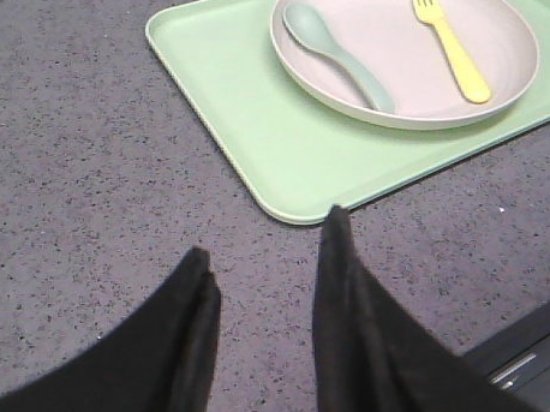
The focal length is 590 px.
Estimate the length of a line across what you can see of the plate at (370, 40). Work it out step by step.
True size ≈ 22.0 cm
Edges: (271, 26), (537, 64)
Size in pixels = √((537 − 271)² + (64 − 26)²) = 269 px
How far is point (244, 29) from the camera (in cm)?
53.7
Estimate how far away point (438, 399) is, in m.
0.071
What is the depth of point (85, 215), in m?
0.391
